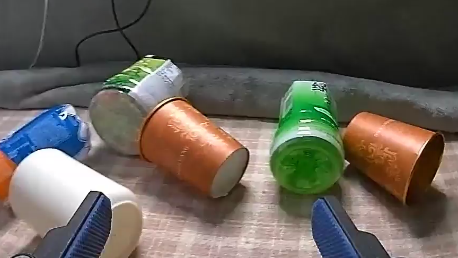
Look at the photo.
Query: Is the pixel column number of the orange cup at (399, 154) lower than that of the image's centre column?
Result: no
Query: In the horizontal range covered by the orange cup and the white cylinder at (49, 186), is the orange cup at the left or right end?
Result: right
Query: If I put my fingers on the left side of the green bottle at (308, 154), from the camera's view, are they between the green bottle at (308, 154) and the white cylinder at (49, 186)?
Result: yes
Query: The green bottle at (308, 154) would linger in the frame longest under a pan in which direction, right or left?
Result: right
